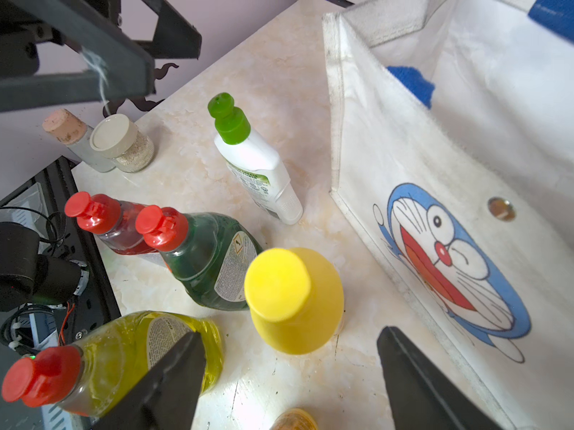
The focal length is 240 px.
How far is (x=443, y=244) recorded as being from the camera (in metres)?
0.166

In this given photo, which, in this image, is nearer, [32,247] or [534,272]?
[534,272]

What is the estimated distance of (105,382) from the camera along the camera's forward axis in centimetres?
17.7

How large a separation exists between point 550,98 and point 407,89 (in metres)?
0.147

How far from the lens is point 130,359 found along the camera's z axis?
0.198 m

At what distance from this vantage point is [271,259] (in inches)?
4.09

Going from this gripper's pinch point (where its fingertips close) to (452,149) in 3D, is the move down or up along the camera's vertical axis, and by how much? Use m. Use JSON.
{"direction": "up", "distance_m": 0.078}

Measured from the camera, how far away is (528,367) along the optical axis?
0.520 feet

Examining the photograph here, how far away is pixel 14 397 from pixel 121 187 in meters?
0.402

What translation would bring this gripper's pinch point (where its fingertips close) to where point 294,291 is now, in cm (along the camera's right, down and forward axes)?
(0.0, -1.9, 0.0)

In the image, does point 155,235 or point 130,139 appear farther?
point 130,139

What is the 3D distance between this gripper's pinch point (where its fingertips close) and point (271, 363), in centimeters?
24.5

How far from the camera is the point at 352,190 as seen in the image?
30.9 cm

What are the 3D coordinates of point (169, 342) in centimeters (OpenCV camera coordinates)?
(-11.8, 11.9, 24.9)

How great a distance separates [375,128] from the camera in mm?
188

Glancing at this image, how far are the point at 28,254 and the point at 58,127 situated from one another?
0.215m

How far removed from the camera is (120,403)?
0.211 ft

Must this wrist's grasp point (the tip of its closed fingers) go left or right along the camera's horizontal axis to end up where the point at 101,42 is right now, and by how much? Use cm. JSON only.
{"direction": "left", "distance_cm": 7.2}

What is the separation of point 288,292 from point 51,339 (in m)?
0.480

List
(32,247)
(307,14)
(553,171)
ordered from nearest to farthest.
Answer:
(553,171) → (32,247) → (307,14)

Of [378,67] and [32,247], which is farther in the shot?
[32,247]

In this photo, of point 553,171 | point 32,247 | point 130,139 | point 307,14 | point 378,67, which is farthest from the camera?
point 307,14

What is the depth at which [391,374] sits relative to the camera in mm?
87

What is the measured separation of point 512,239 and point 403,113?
8.2 centimetres

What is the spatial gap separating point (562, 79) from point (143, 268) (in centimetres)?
51.7

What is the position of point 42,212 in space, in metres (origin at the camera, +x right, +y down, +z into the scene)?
(-0.485, -0.005, 0.487)

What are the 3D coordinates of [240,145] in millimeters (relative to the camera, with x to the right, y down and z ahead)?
(-45, -64, 235)
